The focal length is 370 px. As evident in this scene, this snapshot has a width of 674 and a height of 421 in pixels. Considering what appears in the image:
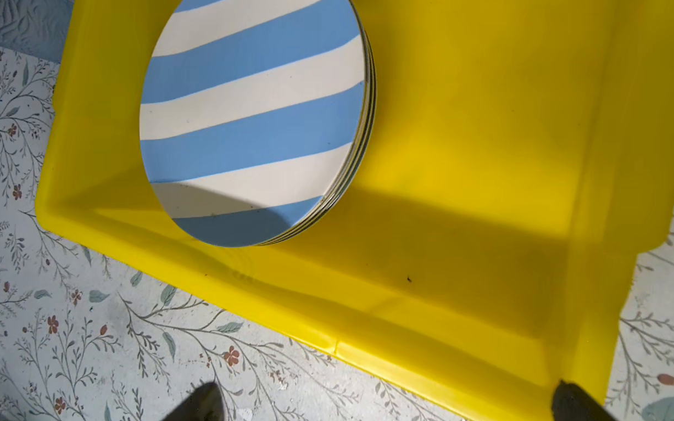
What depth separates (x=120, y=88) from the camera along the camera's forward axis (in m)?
0.317

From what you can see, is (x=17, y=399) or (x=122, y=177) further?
(x=17, y=399)

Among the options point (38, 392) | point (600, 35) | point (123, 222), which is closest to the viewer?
point (600, 35)

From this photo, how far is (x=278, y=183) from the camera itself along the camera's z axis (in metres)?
0.262

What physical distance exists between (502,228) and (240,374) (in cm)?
23.9

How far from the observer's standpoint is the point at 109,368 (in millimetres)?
407

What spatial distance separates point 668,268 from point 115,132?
39.4 centimetres

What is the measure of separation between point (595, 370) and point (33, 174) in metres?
0.584

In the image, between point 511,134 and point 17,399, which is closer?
point 511,134

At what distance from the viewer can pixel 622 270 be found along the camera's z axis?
12.0cm

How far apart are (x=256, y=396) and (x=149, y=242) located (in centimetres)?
14.6

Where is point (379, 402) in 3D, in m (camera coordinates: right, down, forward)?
(0.032, 0.127, 0.266)

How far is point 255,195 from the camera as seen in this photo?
10.68 inches

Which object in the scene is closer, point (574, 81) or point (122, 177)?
point (574, 81)

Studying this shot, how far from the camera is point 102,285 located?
419 mm

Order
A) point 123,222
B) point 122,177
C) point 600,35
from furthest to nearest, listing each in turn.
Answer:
point 122,177
point 123,222
point 600,35

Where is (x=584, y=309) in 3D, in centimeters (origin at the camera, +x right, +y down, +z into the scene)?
(9.3, 3.5, 12.8)

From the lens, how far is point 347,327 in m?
0.182

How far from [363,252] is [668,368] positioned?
19.3 centimetres

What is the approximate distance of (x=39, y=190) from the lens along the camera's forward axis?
29.8cm

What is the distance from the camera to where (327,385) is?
11.30 inches

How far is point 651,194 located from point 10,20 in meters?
0.531

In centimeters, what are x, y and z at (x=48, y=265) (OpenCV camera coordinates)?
(-31.4, 5.6, 46.6)
